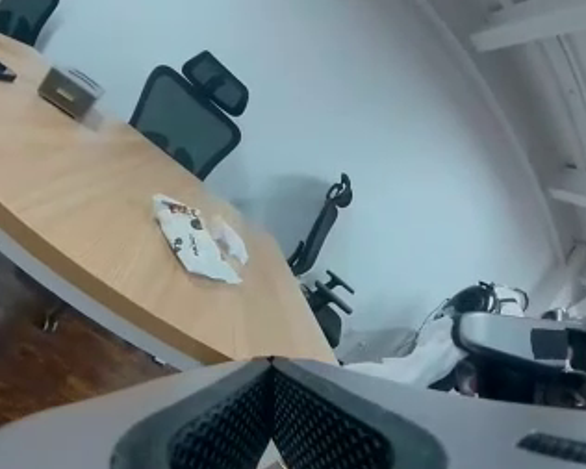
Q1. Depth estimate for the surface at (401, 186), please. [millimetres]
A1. 2083 mm

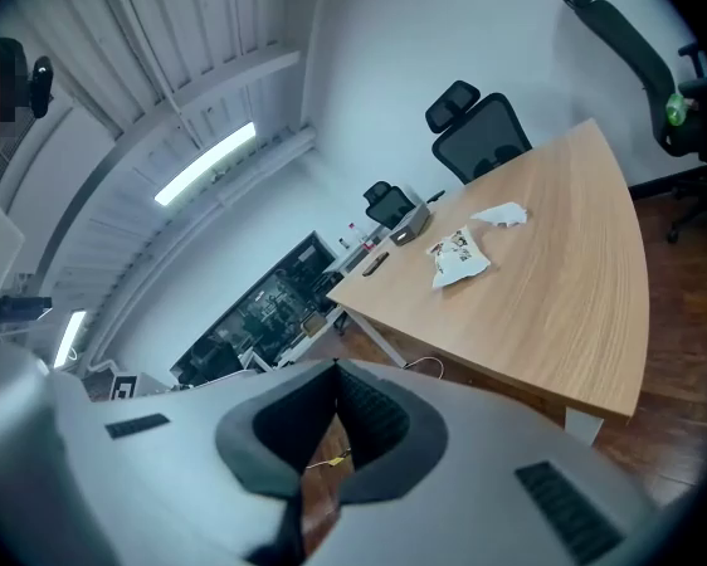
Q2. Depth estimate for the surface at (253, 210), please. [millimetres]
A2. 2733 mm

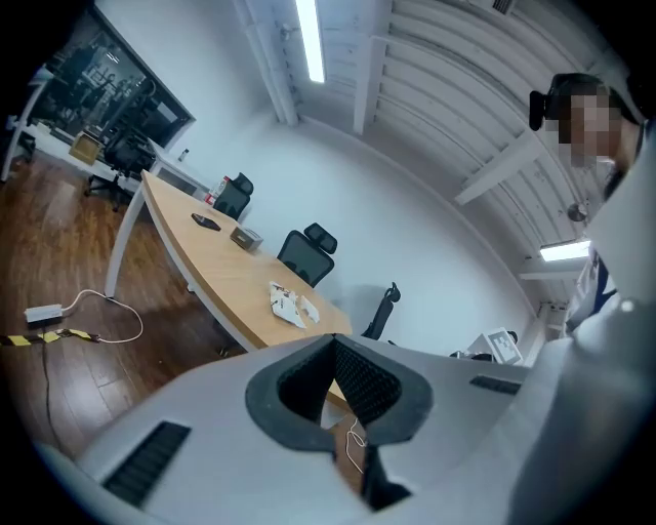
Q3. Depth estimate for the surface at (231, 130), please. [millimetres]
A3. 1892 mm

